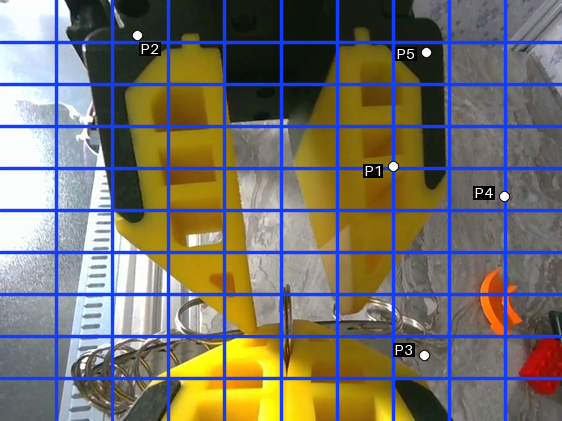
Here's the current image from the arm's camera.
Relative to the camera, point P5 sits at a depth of 8.0 centimeters.
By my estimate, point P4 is 55.1 centimeters from the camera.
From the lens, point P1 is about 8.0 centimeters away.
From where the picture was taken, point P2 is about 6.9 centimeters away.
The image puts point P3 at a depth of 41.3 centimeters.
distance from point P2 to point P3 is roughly 45.1 centimeters
